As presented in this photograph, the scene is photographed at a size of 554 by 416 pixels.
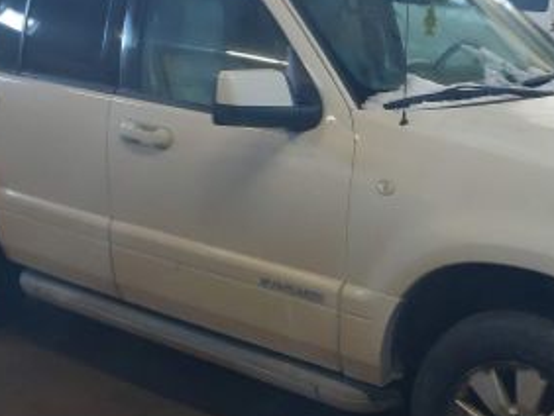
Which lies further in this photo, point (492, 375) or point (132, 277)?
point (132, 277)

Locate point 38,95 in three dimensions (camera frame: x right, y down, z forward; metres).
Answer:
(-0.89, -0.42, 3.85)

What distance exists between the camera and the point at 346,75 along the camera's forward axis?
3.04 meters

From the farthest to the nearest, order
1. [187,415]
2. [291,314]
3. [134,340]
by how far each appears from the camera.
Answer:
[134,340]
[187,415]
[291,314]

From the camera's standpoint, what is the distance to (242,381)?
4.02m

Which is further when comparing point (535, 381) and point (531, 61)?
point (531, 61)

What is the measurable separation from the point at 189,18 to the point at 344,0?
543 mm

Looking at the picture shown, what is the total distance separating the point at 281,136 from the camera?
3.09 metres

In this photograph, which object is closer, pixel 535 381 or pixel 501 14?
pixel 535 381

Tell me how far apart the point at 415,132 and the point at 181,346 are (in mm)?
1228

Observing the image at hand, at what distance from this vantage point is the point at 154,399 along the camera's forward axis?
387 cm

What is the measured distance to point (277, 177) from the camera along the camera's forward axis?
10.2 ft

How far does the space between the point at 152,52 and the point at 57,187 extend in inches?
27.0

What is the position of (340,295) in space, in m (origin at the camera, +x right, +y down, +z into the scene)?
(0.19, 0.26, 2.99)

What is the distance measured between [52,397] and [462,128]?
6.59 ft

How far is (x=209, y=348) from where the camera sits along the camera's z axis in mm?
3429

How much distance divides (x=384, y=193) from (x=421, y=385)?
0.57 m

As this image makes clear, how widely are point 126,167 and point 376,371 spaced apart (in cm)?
119

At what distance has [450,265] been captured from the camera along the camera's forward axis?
272cm

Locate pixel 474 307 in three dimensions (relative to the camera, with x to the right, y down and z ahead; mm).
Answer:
(574, 289, 2845)

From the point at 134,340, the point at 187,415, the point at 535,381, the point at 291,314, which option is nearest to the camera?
the point at 535,381

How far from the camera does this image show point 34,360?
424 cm

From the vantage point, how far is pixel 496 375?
2.69m
